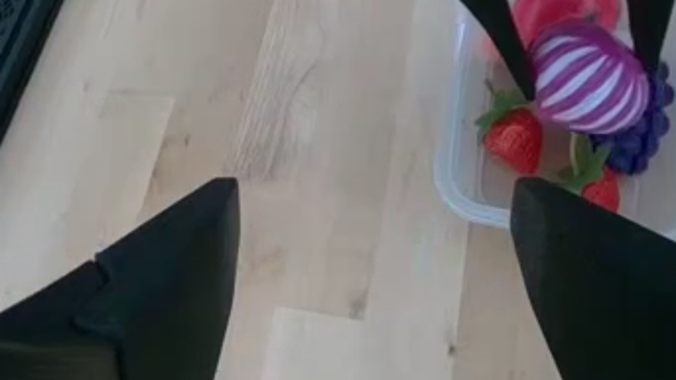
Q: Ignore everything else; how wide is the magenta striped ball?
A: 44 millimeters
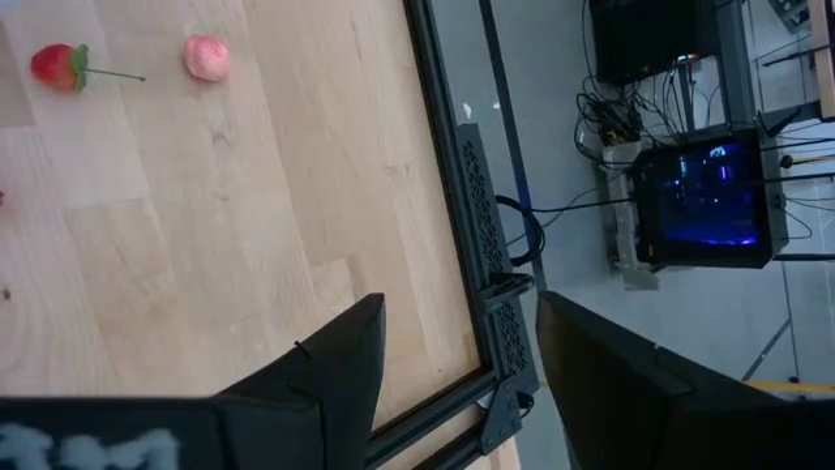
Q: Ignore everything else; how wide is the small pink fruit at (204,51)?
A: 30 millimeters
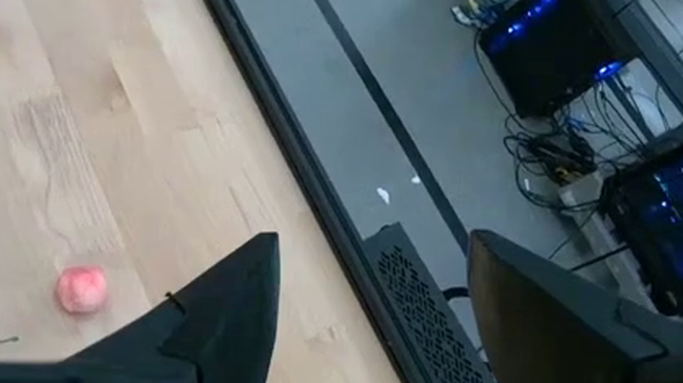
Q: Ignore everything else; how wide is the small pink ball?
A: 30 millimeters
